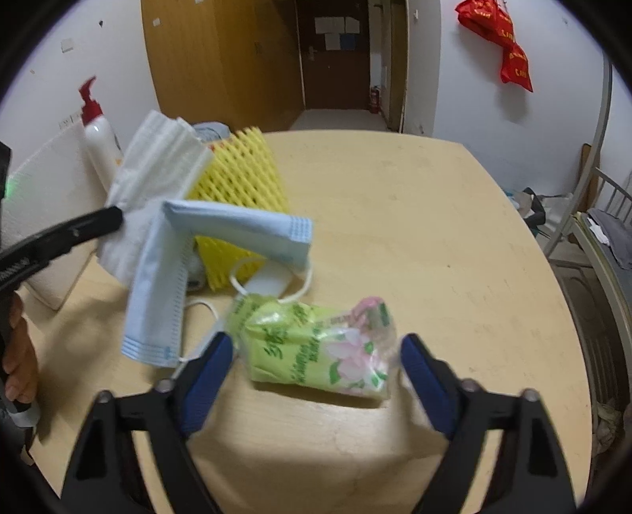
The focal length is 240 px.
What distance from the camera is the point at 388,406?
0.104 metres

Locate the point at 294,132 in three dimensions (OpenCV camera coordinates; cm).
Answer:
(-3.7, -21.7, 38.5)

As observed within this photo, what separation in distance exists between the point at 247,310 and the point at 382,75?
3.815m

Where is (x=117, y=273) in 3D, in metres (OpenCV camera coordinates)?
(-0.143, 0.009, 0.132)

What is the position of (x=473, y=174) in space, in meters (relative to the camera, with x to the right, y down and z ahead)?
(0.215, -0.115, 0.269)

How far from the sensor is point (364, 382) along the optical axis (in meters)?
0.094

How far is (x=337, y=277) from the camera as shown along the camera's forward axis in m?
0.166

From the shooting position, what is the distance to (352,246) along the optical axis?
186 millimetres

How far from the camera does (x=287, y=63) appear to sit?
2.323 meters

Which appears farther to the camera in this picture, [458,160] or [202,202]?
[458,160]

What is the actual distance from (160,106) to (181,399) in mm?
2026

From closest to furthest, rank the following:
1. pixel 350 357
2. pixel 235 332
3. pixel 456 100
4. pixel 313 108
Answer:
pixel 350 357 < pixel 235 332 < pixel 456 100 < pixel 313 108

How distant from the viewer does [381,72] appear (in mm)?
2783

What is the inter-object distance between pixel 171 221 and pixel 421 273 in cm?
16.6

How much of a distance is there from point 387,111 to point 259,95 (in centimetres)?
170.4

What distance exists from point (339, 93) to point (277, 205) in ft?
13.091

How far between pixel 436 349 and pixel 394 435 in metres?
0.056

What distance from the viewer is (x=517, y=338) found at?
0.117 m

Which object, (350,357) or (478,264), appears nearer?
(350,357)

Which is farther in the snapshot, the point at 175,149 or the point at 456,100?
the point at 456,100

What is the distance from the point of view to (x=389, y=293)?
154mm

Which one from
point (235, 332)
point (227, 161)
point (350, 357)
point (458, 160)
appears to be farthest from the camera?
point (458, 160)

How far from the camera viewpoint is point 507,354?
111 mm
